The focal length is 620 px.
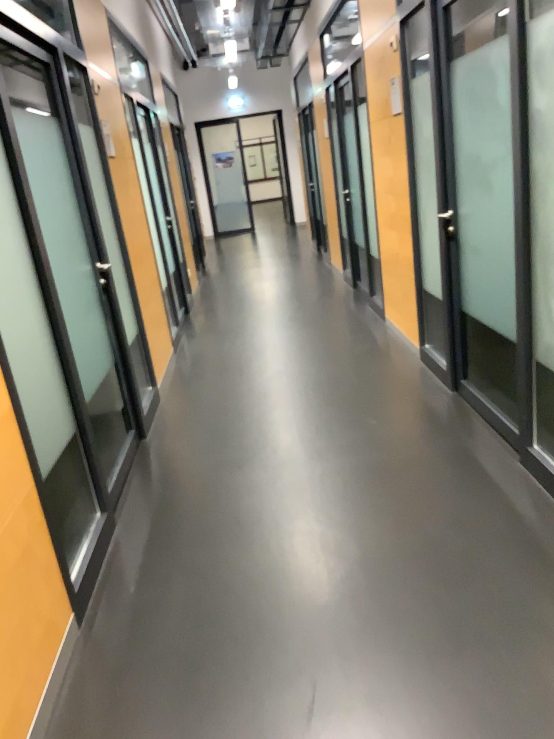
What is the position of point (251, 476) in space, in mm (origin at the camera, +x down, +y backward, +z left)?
(553, -2980, 119)

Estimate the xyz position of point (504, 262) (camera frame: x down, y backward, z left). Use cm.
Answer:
(-47, -297, -110)

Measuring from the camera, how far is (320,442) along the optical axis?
127 inches

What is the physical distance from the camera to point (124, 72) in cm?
443

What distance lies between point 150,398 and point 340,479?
1729 millimetres

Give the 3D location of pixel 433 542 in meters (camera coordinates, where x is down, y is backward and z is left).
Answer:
(0.67, -2.29, -0.58)

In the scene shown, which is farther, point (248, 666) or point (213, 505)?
point (213, 505)

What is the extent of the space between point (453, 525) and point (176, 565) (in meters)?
1.07

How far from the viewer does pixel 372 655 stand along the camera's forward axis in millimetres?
1819

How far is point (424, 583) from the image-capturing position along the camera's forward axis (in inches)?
82.0

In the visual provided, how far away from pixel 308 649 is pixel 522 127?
6.42 ft

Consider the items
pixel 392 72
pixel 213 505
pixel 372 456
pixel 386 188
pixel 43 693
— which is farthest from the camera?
pixel 386 188

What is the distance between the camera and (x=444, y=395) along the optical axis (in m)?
3.60

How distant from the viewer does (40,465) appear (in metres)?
2.00

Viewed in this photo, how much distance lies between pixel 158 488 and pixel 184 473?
6.4 inches

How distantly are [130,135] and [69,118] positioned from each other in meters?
1.31

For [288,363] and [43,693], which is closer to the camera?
[43,693]

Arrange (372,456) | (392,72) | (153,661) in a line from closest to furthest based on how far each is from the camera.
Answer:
(153,661), (372,456), (392,72)

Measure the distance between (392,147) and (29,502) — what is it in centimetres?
351

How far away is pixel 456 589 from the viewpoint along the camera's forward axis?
80.3 inches

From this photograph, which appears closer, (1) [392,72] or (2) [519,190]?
(2) [519,190]

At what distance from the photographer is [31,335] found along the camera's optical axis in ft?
6.81

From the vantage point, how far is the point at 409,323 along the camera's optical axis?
14.7 ft
